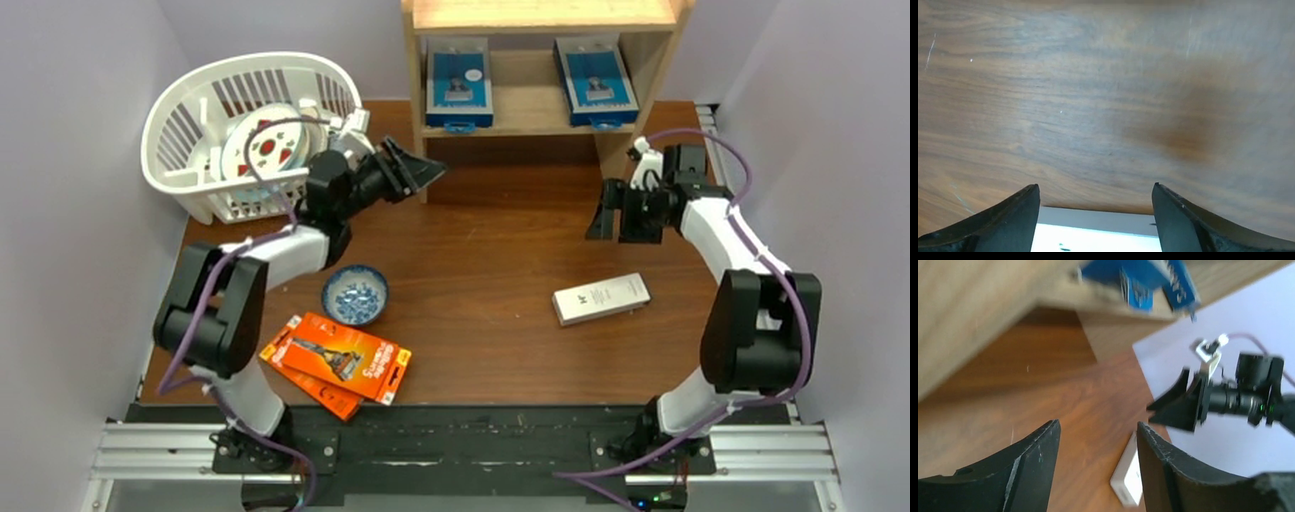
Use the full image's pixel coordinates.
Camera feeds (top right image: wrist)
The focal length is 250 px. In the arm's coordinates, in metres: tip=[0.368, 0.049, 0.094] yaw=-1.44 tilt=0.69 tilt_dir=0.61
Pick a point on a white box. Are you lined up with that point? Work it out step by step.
White box: pixel (1104, 251)
Where the gripper would land, going straight down: (1129, 155)
Offset right in the image ≈ -0.012 m
Offset up in the image ≈ -0.081 m
Image right, in the arm's axes = (cos(yaw), sin(yaw)) = (cos(-1.44), sin(-1.44)) = (0.130, -0.991)
Image up, in the arm's axes = (-sin(yaw), cos(yaw)) = (0.991, 0.130)
Move = offset right * image right + offset up * image up = -0.012 * (0.130, -0.991) + (-0.081) * (0.991, 0.130) = (-0.082, 0.001) m
Target = tip + move = (0.368, 0.049) + (-0.082, 0.001) = (0.286, 0.050) m
Length of the move = sqrt((-0.082)^2 + 0.001^2) = 0.082 m
Lined up (within 0.02 m)? 0.082 >= 0.02, so no
